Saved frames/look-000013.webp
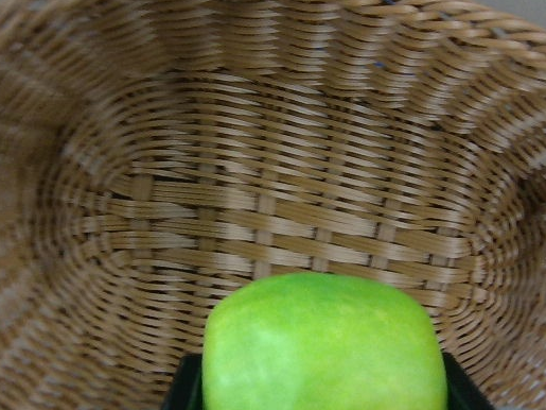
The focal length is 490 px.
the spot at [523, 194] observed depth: 10 in
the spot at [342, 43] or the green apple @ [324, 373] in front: the green apple @ [324, 373]
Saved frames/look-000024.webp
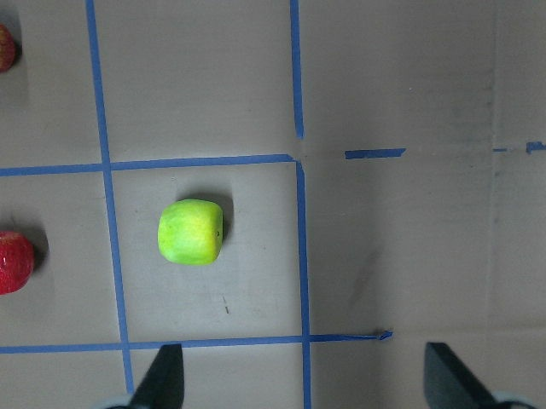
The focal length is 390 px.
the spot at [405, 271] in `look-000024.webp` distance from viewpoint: 20 in
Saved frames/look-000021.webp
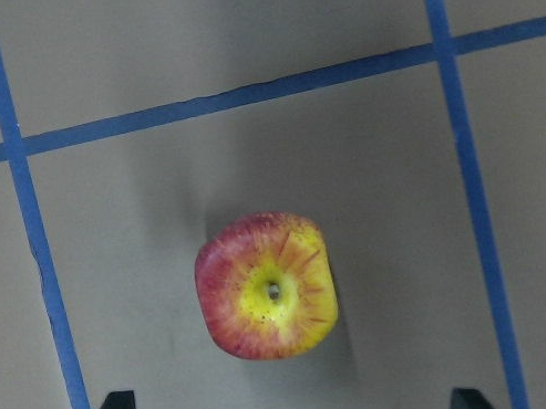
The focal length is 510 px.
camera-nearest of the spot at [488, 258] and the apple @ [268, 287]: the apple @ [268, 287]
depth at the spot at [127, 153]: 11 in
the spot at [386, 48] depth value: 11 in
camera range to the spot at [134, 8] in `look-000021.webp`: 11 in
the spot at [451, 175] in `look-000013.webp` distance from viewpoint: 10 in
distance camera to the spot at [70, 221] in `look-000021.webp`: 11 in
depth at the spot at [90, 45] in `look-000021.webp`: 11 in
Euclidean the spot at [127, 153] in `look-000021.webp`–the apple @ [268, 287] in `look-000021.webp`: 4 in
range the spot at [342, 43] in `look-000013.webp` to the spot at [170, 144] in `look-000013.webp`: 4 in
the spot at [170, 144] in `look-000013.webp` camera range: 10 in
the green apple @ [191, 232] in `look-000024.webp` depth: 17 in
